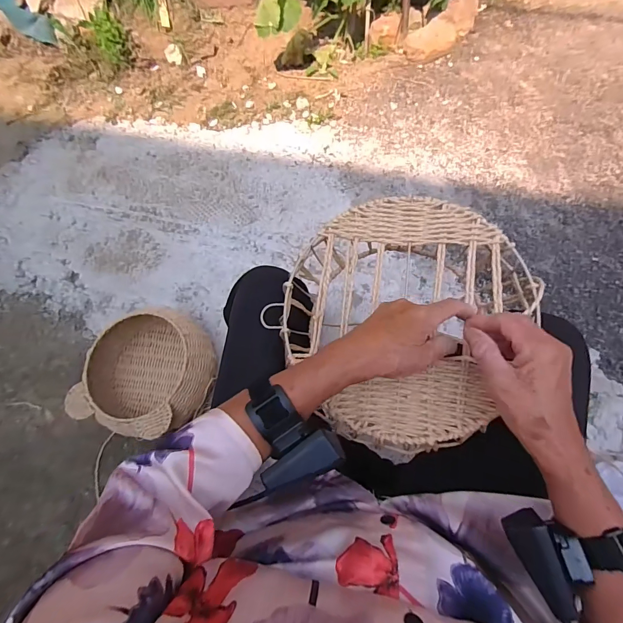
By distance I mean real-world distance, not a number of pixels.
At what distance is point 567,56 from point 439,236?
1.671 metres

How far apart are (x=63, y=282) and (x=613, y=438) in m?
1.510

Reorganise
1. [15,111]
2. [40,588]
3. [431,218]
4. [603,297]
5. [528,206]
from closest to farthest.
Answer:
[40,588] < [431,218] < [603,297] < [528,206] < [15,111]

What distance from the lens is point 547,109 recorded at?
1346 millimetres

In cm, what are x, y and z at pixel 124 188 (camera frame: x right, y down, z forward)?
(-65.5, -43.3, 129.4)

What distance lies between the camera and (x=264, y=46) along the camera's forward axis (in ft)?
5.352

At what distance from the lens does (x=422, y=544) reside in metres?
0.293

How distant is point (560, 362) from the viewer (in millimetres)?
305

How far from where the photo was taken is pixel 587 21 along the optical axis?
1.537 metres

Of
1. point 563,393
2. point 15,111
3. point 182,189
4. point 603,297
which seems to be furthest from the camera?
point 15,111

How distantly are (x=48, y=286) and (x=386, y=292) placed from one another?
1021 mm

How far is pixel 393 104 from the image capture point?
1382 mm

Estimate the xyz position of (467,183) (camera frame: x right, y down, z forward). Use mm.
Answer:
(509, -418, 1207)

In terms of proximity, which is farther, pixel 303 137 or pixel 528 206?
pixel 303 137

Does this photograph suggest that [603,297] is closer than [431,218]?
No

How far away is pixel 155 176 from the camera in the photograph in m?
1.316

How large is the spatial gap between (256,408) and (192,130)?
141.8 cm

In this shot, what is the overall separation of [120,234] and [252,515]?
1103 mm

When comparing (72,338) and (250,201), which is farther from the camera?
(250,201)

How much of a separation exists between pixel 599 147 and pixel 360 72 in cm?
91.4

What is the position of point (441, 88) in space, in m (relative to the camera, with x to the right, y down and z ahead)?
(0.499, -0.853, 1.412)

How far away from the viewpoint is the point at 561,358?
308 millimetres

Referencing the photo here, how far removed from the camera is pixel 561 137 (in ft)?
4.171
